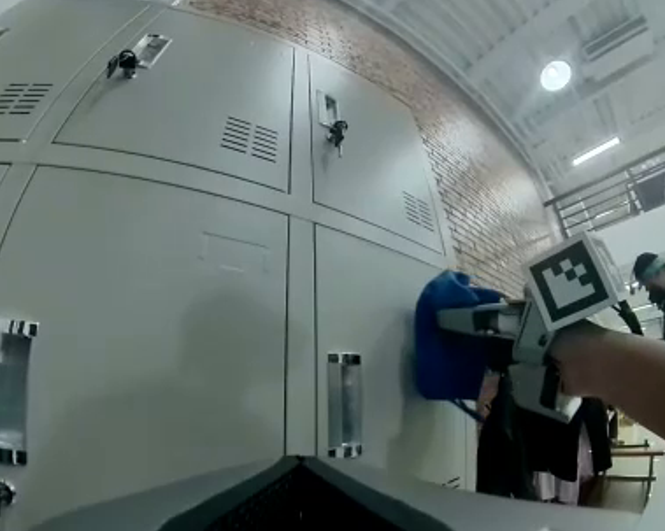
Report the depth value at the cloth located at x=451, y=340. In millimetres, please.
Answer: 289 mm, roughly.
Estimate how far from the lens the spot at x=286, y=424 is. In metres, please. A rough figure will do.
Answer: It's about 0.20 m away.
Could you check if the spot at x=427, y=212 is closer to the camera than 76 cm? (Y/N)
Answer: Y
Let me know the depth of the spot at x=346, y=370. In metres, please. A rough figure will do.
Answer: Roughly 0.25 m.
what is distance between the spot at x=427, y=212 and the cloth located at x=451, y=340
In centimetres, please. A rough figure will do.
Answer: Looks like 26 cm.
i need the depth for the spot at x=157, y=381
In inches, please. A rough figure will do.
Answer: It's 6 in away.
